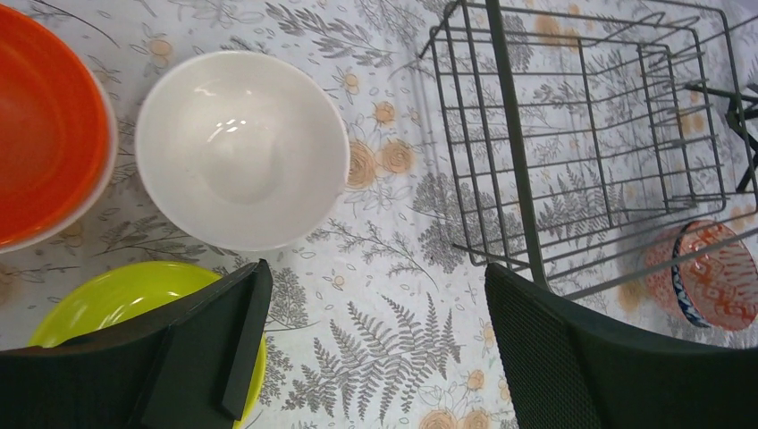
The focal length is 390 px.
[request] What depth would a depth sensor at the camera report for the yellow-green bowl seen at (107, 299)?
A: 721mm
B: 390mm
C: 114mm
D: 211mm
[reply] D
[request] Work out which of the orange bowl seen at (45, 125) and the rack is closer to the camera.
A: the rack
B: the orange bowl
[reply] B
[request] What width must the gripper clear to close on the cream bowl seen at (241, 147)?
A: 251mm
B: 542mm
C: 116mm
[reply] C
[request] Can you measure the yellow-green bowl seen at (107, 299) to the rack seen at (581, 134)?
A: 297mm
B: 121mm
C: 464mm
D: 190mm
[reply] C
